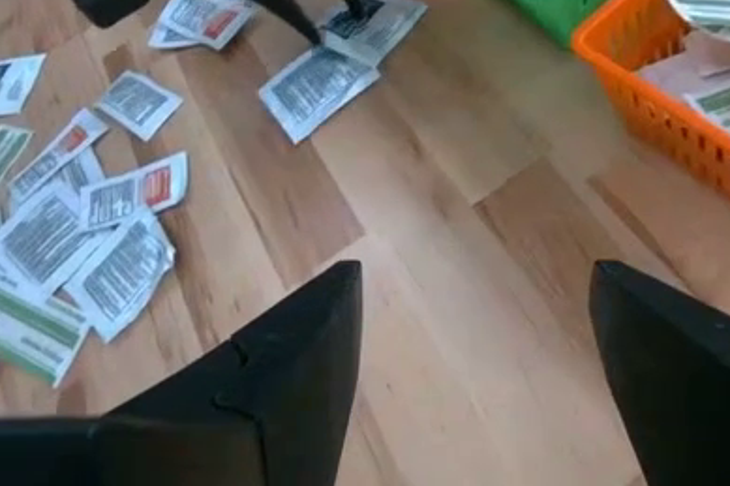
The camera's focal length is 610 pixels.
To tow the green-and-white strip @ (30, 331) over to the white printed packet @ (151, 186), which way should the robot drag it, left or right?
right
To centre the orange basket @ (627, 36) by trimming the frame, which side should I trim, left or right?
left
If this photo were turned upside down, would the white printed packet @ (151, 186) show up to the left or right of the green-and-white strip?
left
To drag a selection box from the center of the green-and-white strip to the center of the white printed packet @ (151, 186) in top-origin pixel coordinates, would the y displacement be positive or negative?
negative
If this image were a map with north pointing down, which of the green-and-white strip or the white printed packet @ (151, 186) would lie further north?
the green-and-white strip
